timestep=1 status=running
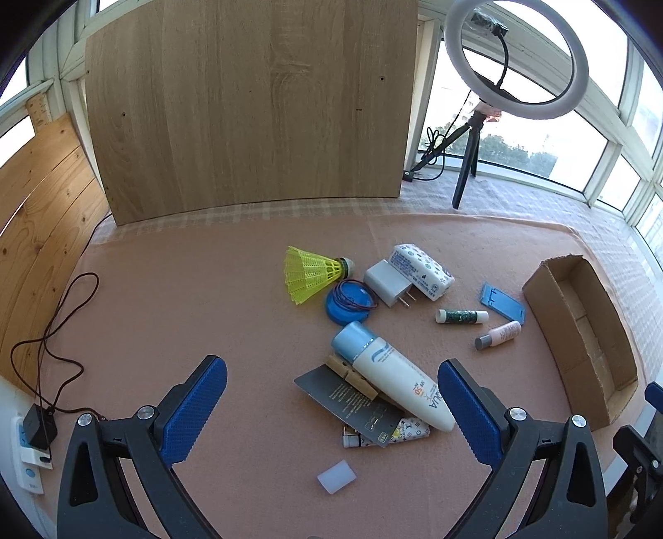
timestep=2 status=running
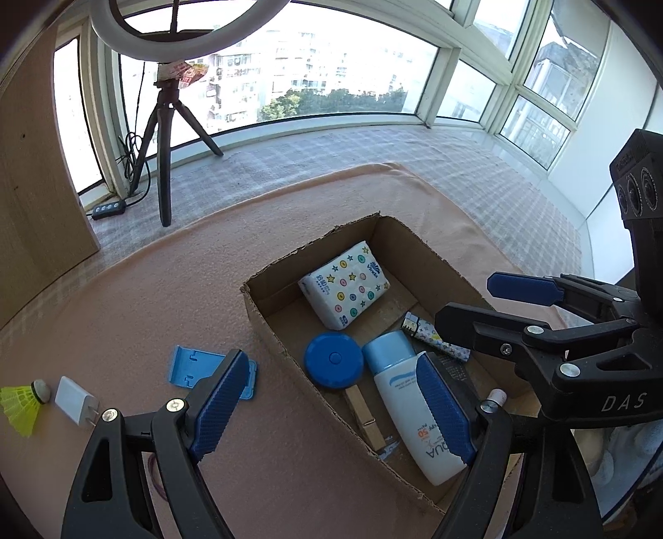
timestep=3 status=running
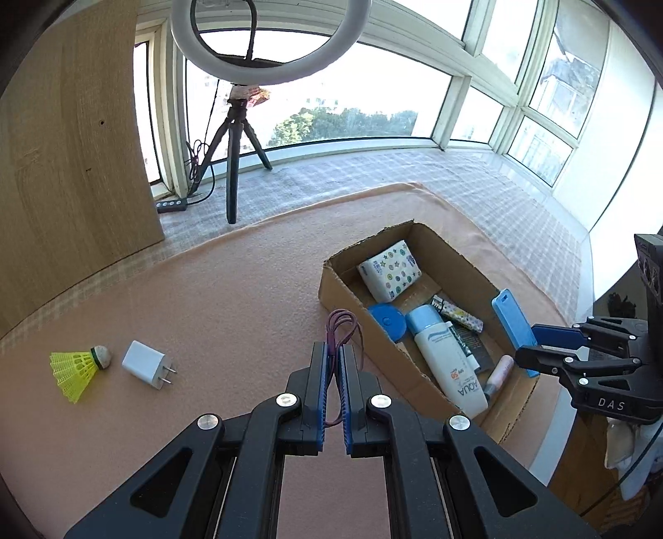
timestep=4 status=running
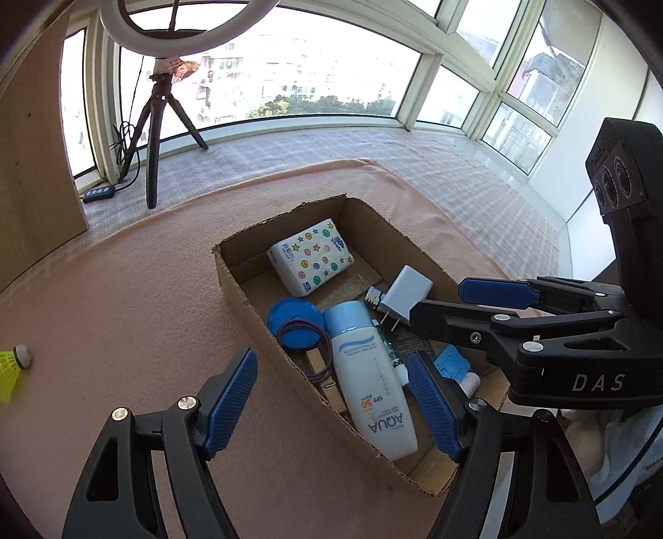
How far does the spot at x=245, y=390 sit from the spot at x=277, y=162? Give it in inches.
roughly 16.7 inches

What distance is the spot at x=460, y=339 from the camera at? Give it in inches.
roughly 4.5 inches

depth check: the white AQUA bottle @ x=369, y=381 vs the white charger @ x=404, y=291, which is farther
the white charger

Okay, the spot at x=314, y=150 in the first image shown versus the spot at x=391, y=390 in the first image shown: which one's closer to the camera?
the spot at x=391, y=390 in the first image shown

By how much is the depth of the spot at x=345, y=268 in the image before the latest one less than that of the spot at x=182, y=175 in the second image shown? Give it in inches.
2.2 inches

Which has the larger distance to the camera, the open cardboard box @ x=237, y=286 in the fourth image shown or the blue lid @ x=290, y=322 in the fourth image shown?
the blue lid

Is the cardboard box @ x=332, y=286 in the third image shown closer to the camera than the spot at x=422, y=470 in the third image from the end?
nope

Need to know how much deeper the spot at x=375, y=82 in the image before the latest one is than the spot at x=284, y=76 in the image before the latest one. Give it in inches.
roughly 10.8 inches

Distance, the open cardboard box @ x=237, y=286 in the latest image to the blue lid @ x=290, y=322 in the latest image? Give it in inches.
roughly 2.6 inches

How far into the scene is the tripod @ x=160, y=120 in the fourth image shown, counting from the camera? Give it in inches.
roughly 9.4 inches

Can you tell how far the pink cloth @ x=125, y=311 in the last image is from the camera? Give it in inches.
roughly 7.7 inches

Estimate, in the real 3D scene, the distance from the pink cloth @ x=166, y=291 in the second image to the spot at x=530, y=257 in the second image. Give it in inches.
roughly 24.0 inches

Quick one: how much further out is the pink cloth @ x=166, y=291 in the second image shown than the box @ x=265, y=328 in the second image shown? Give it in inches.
roughly 2.6 inches

